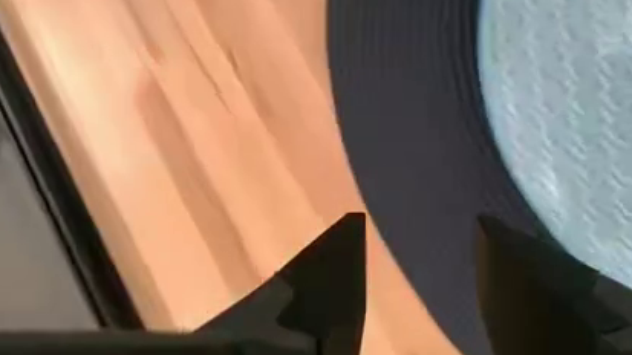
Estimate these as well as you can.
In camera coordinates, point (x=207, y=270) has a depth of 32.0 cm.
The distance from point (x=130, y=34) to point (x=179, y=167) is 9.3 cm.
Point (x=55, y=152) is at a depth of 39.6 cm.
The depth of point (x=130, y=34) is 33.3 cm.
